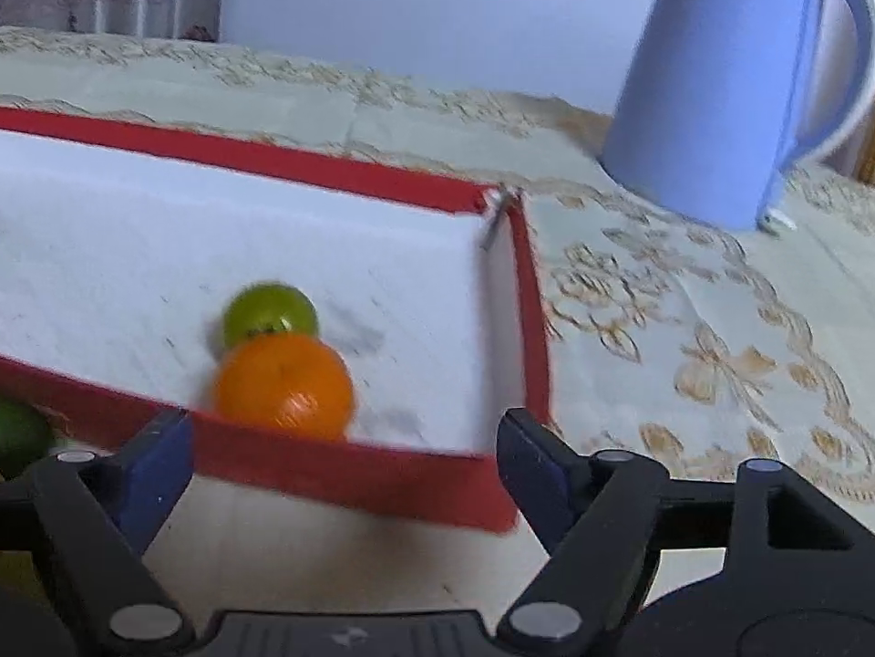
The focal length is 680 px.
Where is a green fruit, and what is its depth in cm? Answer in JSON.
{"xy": [266, 314], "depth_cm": 22.9}
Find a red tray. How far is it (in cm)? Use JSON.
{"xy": [335, 462], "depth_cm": 18.2}
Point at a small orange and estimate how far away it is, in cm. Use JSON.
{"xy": [283, 385], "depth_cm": 19.1}
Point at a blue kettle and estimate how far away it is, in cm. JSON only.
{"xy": [735, 88], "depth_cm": 41.9}
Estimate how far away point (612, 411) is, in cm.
25.6
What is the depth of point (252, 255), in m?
0.312
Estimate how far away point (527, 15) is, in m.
1.059
